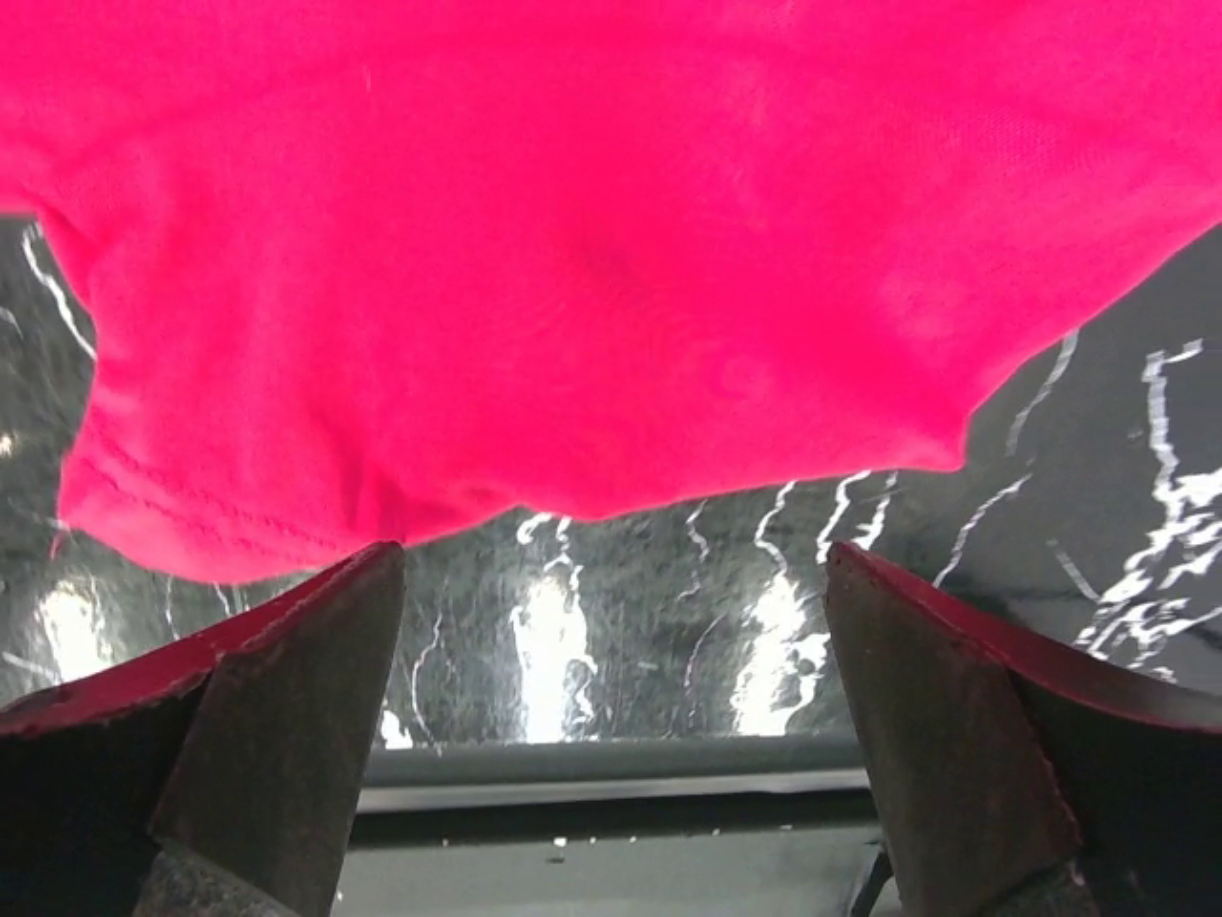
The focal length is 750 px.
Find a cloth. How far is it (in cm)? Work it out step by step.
Position in the image: (422, 268)
Edges: (75, 290), (1127, 290)
Apparent span = 1127 − 75 = 1052 px
Real span ≈ 19.7 cm
Depth = focal length × real span / apparent span = 750 × 19.7 / 1052 = 14.0 cm
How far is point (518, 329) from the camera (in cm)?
13.9
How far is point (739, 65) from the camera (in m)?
0.123
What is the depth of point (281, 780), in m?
0.097
